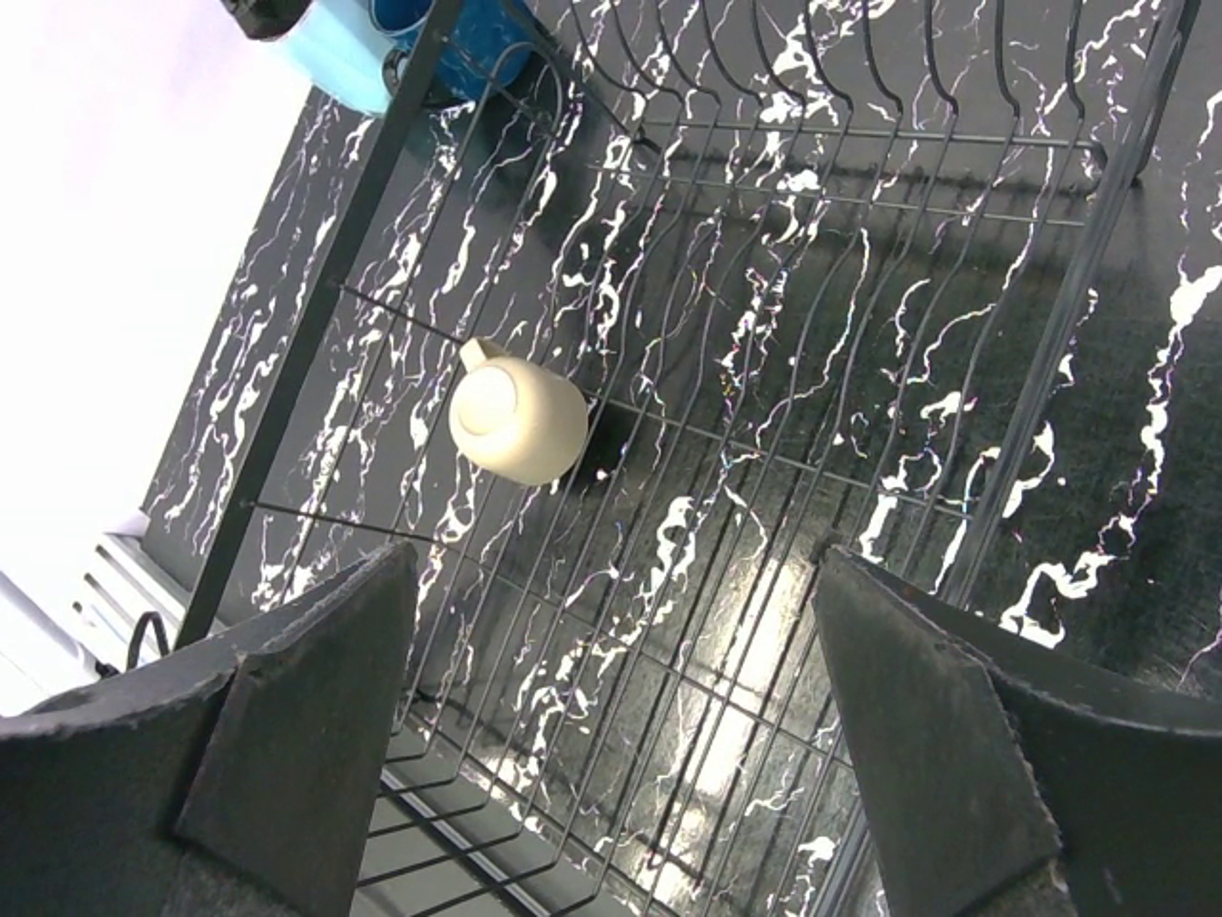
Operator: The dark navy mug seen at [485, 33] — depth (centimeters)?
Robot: 51.2cm
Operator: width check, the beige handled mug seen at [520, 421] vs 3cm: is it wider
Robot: Yes
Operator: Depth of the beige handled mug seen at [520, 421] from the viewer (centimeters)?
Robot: 37.7cm
